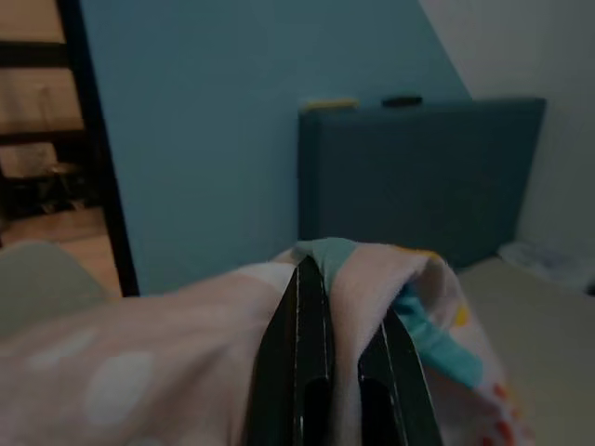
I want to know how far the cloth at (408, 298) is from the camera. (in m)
0.089
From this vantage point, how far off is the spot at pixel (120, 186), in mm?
697
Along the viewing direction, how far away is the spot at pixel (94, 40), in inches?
23.4
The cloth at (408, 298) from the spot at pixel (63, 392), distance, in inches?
3.3
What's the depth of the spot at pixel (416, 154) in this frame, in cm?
92.9
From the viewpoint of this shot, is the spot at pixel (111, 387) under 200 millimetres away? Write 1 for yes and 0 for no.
1
